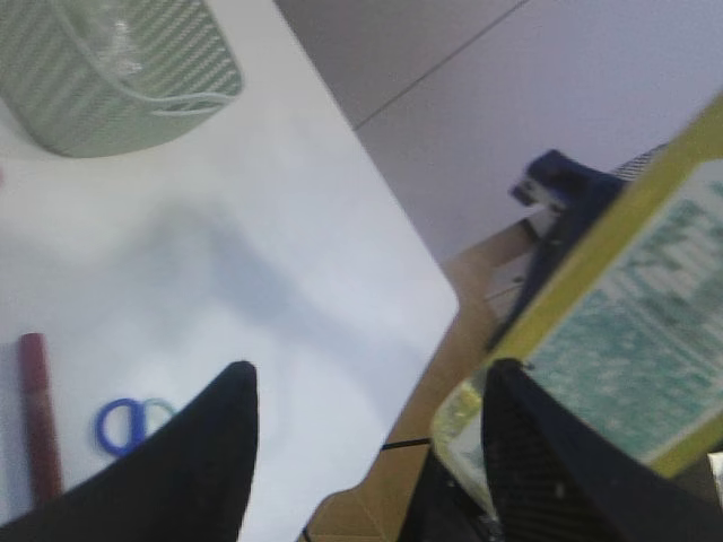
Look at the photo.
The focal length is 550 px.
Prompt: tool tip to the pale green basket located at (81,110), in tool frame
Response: left by 18 centimeters, up by 3 centimeters, forward by 26 centimeters

